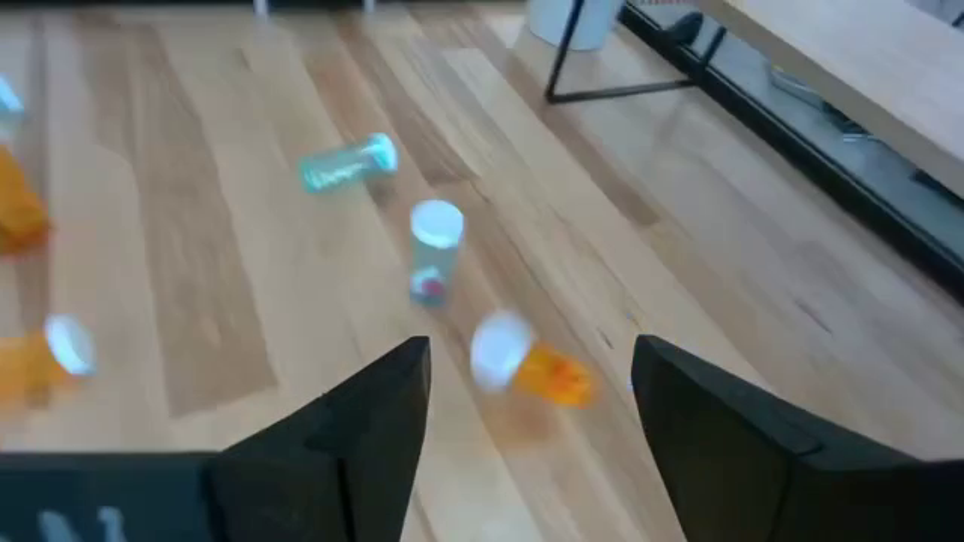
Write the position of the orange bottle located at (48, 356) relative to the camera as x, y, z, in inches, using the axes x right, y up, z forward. (-7.7, -1.4, 8.4)
